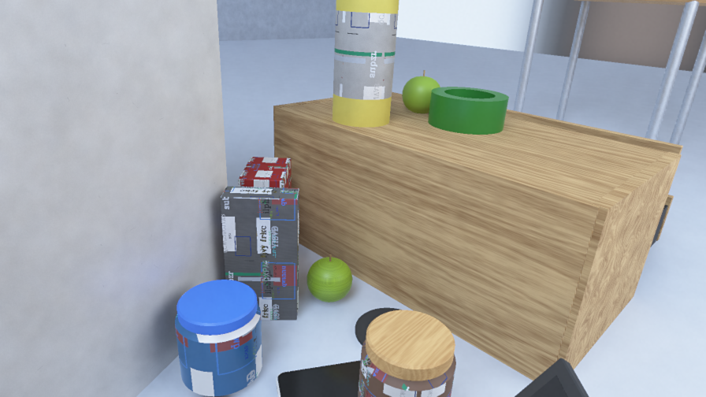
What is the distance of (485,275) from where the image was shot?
0.560 meters

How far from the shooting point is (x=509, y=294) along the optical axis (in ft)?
1.782

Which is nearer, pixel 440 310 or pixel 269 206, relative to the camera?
pixel 269 206

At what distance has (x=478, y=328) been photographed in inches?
23.11

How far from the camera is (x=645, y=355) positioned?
599 mm

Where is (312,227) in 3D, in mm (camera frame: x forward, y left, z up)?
(784, 68, -48)

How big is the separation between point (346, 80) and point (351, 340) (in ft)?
1.160

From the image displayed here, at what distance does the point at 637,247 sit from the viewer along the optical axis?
2.028ft

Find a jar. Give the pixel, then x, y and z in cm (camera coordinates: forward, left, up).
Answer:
(406,357), at (36.0, -4.1, -12.1)

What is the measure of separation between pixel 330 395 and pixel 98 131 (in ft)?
1.127

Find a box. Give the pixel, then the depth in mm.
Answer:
(263, 246), 582 mm

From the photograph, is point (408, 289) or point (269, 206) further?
point (408, 289)

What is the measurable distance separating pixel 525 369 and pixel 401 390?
26.3 cm

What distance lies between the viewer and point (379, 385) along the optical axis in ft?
1.197

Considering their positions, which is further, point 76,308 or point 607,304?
point 607,304

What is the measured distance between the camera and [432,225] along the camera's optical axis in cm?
60.0

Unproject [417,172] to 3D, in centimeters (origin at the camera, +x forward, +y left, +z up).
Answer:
(59.6, -8.1, 3.2)

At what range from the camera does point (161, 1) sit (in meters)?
0.434
